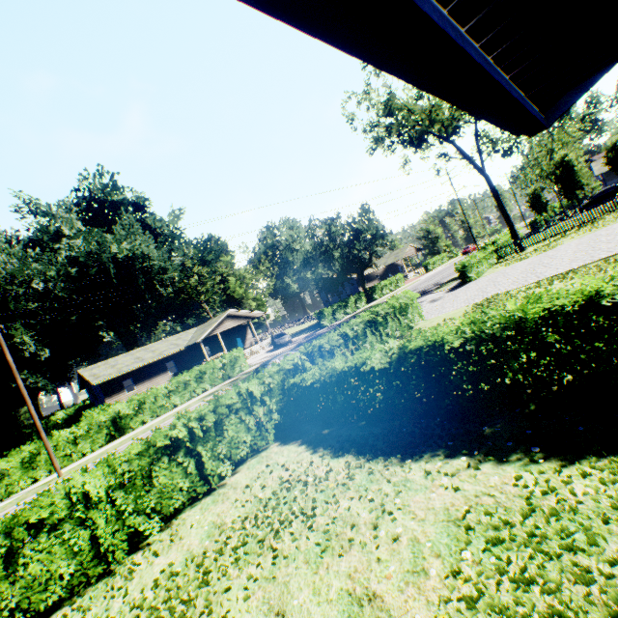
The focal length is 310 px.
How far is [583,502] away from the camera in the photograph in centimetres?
339

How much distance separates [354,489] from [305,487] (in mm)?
1274

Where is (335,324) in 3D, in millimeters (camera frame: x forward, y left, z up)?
(35156, -3021, -1813)

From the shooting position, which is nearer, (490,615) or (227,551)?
(490,615)

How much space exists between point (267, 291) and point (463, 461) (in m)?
70.3

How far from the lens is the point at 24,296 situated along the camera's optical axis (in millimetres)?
41719

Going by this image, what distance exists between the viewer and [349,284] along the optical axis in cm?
6028

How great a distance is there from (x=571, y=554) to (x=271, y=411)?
28.4 ft

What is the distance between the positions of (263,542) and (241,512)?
53.1 inches

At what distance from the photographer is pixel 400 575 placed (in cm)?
368

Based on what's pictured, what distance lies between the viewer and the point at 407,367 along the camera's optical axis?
23.2 feet

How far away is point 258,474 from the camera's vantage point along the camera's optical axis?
7.96 meters

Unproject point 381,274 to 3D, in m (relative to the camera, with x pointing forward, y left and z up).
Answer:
(65.56, -15.47, 7.27)

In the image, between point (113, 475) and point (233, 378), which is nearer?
point (113, 475)

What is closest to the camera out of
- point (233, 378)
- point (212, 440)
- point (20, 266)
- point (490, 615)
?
point (490, 615)

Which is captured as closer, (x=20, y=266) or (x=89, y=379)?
(x=89, y=379)

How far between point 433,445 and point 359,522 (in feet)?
6.74

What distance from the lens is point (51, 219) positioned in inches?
2060

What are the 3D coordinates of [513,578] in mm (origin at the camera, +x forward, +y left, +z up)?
(2994, -1979, -2615)

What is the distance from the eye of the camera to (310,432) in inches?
363

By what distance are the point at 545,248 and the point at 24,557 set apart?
31.0 metres

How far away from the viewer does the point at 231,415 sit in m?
8.80

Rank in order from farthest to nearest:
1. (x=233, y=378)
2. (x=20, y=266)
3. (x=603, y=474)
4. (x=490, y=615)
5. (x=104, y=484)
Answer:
(x=20, y=266) > (x=233, y=378) > (x=104, y=484) > (x=603, y=474) > (x=490, y=615)
